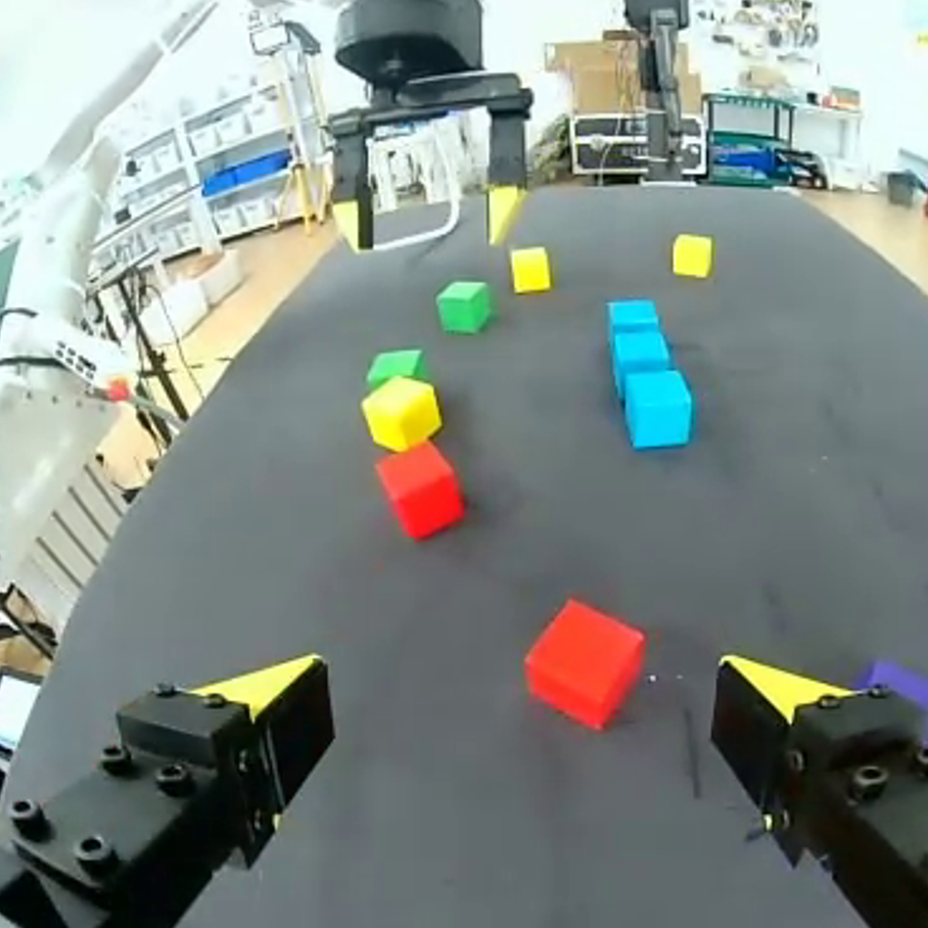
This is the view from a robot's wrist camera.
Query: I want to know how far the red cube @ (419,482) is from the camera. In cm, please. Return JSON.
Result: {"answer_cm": 23.7}
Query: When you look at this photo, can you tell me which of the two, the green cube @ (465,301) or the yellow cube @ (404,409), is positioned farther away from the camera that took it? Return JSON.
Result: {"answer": "green cube"}
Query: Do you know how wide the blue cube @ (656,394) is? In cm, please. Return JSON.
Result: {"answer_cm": 3.5}
